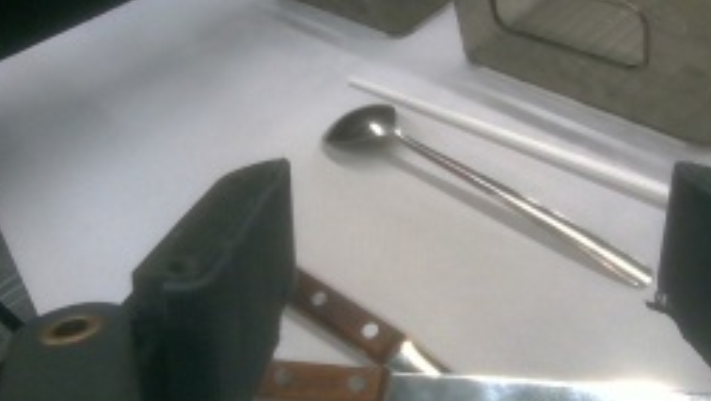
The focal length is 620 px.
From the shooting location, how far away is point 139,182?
1.132ft

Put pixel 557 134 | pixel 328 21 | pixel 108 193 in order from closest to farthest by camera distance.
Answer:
pixel 557 134, pixel 108 193, pixel 328 21

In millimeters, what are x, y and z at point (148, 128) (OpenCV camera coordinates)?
(-124, -44, 383)

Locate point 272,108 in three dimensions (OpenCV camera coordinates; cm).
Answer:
(-4.7, -5.4, 36.2)

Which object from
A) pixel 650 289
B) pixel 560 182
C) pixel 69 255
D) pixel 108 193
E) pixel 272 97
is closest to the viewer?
pixel 650 289

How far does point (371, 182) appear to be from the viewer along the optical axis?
0.292 meters

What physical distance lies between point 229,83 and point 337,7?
0.292 feet

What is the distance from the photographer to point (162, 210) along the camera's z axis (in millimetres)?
320

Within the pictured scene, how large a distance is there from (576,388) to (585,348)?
1.8cm

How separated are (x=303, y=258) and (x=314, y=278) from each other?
2.5 cm

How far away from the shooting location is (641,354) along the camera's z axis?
0.194 metres

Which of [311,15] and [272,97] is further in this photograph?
[311,15]

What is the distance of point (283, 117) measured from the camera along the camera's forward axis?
0.352 meters

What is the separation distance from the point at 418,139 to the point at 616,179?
0.098 m

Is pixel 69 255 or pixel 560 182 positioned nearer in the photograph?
pixel 560 182

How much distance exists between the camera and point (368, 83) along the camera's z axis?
0.351m

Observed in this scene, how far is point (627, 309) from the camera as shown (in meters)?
0.206

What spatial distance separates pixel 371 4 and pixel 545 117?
0.476ft

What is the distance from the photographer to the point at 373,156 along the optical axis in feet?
0.998

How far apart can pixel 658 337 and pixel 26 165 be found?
0.359 m

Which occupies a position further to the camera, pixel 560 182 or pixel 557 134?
pixel 557 134

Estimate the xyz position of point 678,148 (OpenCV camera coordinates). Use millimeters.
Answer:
(139, -22, 250)

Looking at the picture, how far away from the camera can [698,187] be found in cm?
8.5
